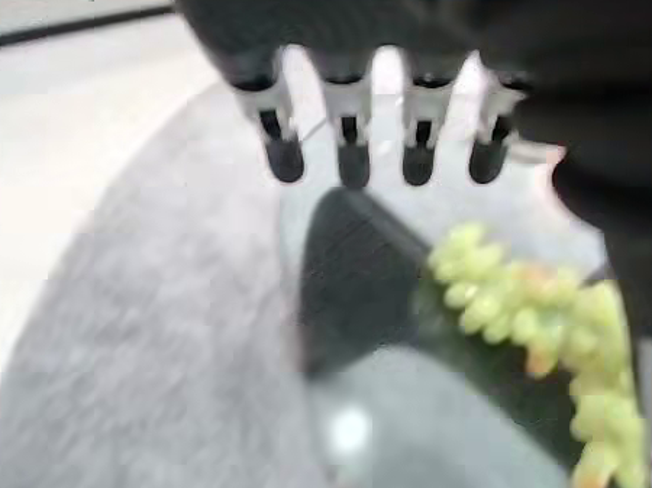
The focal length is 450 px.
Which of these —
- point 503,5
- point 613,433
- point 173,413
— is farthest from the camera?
point 173,413

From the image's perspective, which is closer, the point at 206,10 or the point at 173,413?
the point at 206,10

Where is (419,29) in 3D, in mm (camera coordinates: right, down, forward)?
(15, -33, 72)

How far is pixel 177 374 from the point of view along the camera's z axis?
0.606 ft

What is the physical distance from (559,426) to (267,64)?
16.5 centimetres

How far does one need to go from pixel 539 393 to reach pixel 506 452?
0.099 feet

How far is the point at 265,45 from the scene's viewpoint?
84mm

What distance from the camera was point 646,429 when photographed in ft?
0.312

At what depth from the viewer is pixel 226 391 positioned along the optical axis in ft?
0.589

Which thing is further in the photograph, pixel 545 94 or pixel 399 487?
pixel 399 487

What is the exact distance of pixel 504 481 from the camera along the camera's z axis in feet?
0.503

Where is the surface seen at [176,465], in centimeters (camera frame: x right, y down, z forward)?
(-5.3, 7.9, 16.1)

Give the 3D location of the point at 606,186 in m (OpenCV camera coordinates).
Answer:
(0.032, -0.007, 0.049)

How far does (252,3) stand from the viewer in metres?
0.072

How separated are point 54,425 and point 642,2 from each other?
0.664ft

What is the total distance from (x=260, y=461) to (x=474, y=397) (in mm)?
87

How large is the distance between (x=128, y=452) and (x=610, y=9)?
0.184 meters

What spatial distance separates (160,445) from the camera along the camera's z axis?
16.6 centimetres

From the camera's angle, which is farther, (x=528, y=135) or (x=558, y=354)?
(x=558, y=354)

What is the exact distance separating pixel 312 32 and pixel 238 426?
14.2 centimetres

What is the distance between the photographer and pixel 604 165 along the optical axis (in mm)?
48

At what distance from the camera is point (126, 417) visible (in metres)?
0.173

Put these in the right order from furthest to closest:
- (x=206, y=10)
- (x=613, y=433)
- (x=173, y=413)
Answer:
(x=173, y=413) → (x=613, y=433) → (x=206, y=10)
